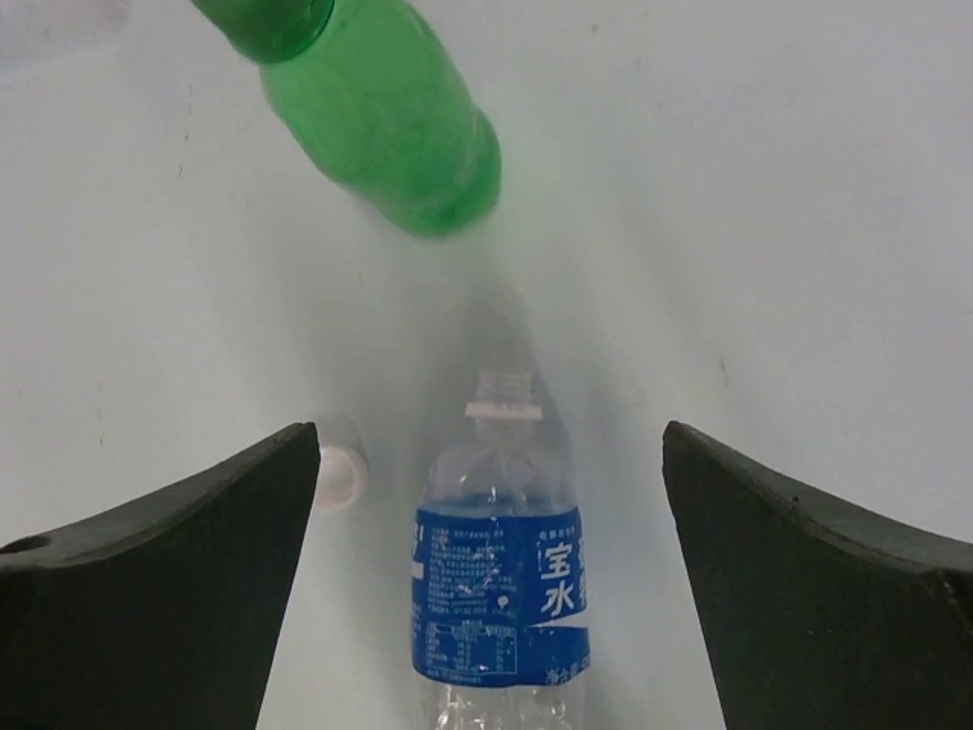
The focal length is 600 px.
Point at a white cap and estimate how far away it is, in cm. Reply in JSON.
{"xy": [342, 475], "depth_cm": 29.2}
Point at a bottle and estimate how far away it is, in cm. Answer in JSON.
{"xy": [362, 82], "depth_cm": 16.5}
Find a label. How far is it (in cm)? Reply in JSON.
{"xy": [497, 581], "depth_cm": 21.9}
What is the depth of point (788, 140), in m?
0.252
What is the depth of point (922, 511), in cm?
23.6
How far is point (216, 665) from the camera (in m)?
0.095
